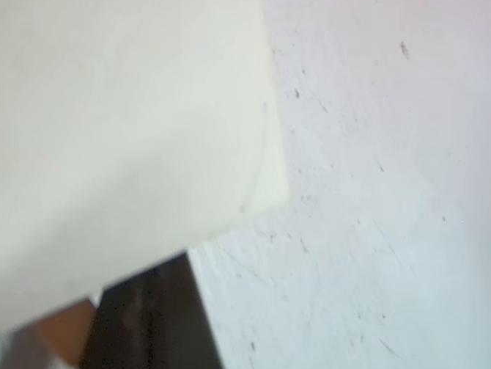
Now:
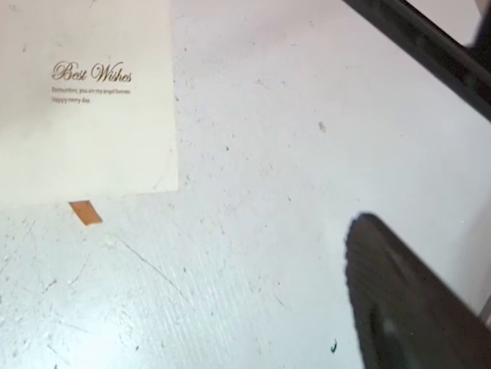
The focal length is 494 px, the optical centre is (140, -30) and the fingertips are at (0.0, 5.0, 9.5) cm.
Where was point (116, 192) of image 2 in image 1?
[154, 234]
